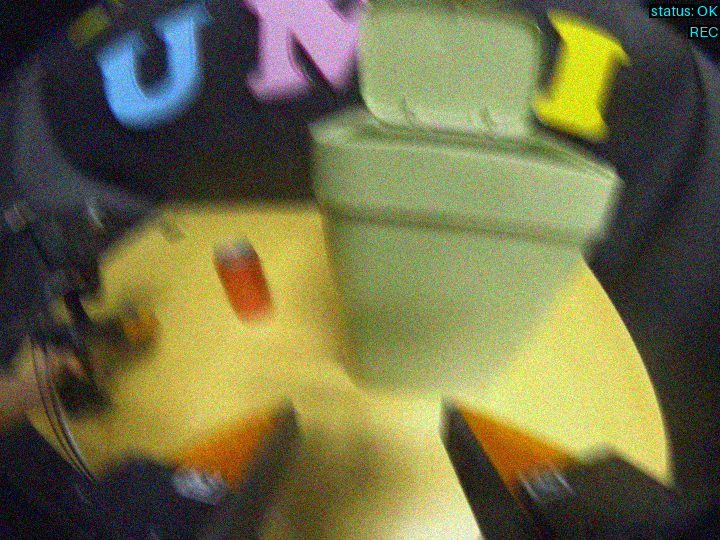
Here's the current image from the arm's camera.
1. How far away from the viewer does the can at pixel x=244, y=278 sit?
37.3cm.
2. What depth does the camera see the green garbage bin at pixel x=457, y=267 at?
17.6cm.
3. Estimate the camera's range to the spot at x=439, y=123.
27.8cm.
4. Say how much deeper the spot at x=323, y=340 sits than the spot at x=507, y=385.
9.3cm.
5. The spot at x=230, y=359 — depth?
35.7cm.
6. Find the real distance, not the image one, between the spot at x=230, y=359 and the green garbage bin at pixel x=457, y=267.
32.8cm.
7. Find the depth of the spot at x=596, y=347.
31.1cm.
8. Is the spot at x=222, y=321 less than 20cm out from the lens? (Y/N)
N.
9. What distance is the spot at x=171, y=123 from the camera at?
48.0cm.
